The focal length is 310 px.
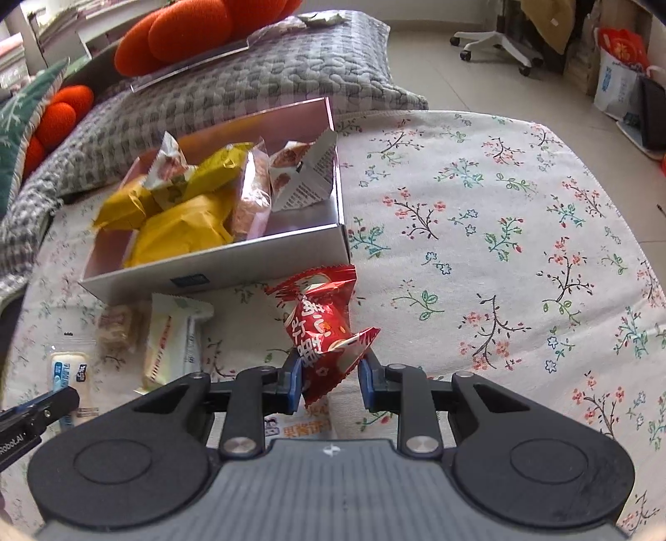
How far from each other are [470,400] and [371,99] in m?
0.344

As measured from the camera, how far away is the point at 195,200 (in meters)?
0.242

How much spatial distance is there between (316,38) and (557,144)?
39.2 cm

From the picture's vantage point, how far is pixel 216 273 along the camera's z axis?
218 millimetres

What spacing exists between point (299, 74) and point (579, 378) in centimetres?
40.9

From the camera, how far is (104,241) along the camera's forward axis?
255 millimetres

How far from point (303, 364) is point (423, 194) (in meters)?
0.197

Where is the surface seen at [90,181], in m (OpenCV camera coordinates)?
(-0.383, -0.162, 0.367)

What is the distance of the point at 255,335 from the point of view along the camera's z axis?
8.25 inches

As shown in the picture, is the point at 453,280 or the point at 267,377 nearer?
the point at 267,377

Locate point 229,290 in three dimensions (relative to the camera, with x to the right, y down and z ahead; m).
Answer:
(-0.078, 0.006, 0.233)

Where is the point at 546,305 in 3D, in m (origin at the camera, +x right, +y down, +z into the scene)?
(0.157, 0.016, 0.185)

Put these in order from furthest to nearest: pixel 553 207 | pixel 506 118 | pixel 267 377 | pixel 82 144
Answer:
pixel 82 144
pixel 506 118
pixel 553 207
pixel 267 377

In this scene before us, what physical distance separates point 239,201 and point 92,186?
35.7cm

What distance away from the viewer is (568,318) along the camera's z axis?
175 millimetres

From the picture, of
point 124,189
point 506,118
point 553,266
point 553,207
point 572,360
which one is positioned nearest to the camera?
point 572,360

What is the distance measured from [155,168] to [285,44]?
32.2cm

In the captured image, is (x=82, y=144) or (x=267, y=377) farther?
(x=82, y=144)

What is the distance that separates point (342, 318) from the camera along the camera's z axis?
13.4 cm

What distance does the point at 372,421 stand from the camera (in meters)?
0.168

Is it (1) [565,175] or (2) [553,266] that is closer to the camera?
(2) [553,266]

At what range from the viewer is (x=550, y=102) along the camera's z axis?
2.964ft

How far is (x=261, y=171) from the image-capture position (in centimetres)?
24.0
